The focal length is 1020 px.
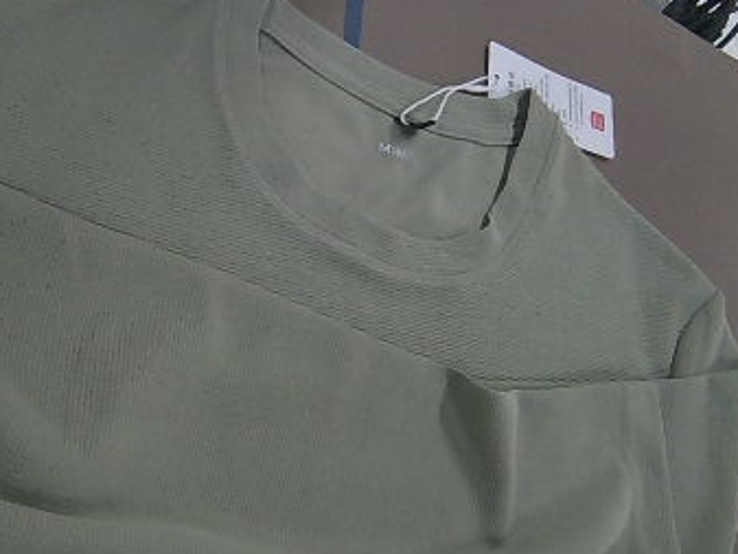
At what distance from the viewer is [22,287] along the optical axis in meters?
0.35

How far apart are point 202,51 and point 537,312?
21.8 centimetres

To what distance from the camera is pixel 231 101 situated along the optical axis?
16.82 inches

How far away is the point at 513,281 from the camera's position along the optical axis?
519 mm

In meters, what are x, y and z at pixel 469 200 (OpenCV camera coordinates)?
(0.050, -0.038, 0.512)

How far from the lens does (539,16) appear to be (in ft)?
1.91

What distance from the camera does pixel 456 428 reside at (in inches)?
18.44

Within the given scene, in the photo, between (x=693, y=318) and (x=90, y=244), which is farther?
(x=693, y=318)

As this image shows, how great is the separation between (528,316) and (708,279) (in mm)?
171

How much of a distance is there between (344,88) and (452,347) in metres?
0.13

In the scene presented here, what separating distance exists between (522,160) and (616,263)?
0.09 metres

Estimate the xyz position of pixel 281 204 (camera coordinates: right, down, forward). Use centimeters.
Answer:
(-3.7, -3.1, 43.4)

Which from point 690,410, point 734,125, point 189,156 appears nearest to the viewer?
point 189,156

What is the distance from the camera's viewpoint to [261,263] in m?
0.42

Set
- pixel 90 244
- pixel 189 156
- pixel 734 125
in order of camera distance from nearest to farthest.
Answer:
pixel 90 244 → pixel 189 156 → pixel 734 125

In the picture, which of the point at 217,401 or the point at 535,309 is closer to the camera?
the point at 217,401

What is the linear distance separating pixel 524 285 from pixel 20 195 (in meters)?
0.27

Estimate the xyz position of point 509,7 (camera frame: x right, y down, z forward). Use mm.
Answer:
(76, -147, 565)

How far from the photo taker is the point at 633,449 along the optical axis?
1.778 ft

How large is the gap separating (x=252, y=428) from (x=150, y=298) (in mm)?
66

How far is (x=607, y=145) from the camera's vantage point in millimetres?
598

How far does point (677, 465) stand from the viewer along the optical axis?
0.57 metres

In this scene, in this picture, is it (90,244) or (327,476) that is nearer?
(90,244)
